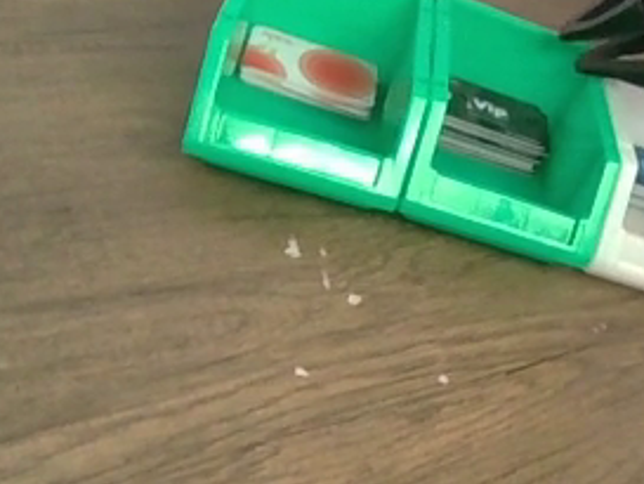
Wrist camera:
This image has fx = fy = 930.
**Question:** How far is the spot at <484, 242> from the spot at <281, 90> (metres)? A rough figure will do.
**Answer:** 0.17 m

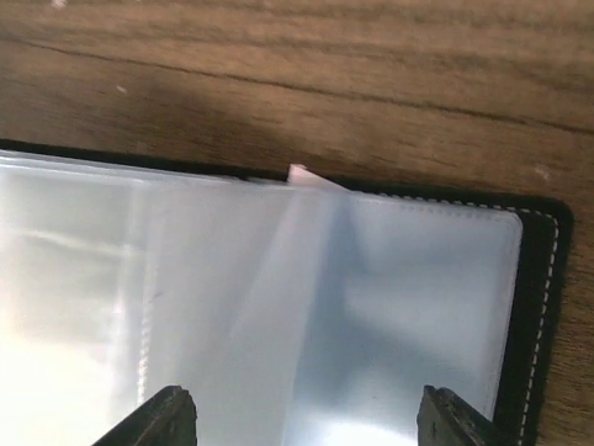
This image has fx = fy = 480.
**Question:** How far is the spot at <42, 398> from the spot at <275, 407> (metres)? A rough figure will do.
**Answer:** 0.06 m

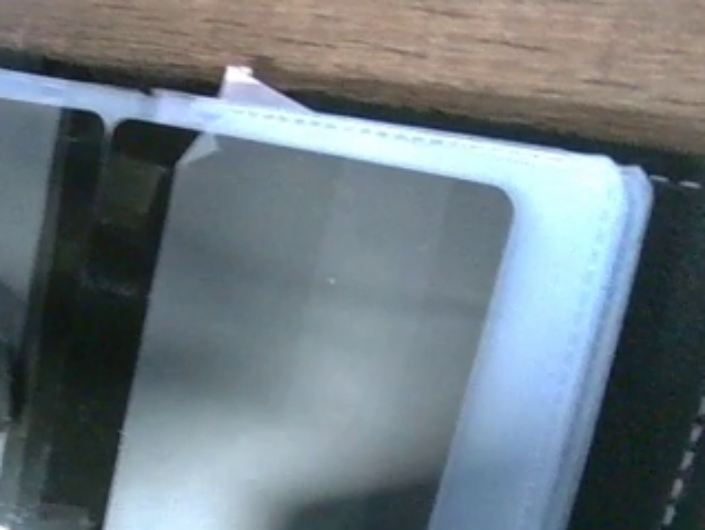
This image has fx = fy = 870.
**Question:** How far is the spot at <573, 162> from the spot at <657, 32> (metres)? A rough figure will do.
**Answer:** 0.02 m

